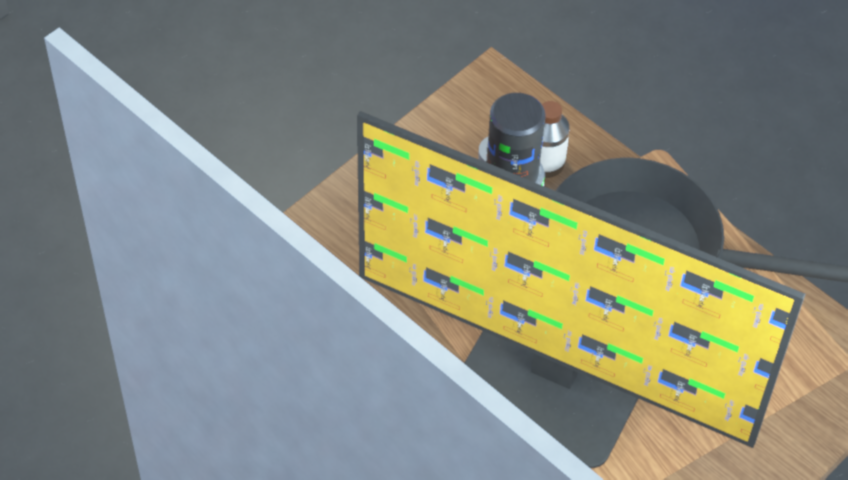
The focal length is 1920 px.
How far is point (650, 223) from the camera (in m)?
2.60
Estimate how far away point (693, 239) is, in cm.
258.6
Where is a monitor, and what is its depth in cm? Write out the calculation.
Position in the image: (569, 296)
Edges: (359, 242), (766, 409)
Span in the image = √((766 - 359)² + (409 - 242)²) = 440 px
Actual span ≈ 53.9 cm
Distance = focal length × actual span / span in the image = 1920 × 53.9 / 440 = 235.2 cm
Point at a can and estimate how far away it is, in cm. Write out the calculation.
Position in the image: (516, 134)
Edges: (488, 133), (542, 139)
Span in the image = √((542 - 488)² + (139 - 133)²) = 54 px
Actual span ≈ 6.4 cm
Distance = focal length × actual span / span in the image = 1920 × 6.4 / 54 = 227.6 cm
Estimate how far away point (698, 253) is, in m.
2.08
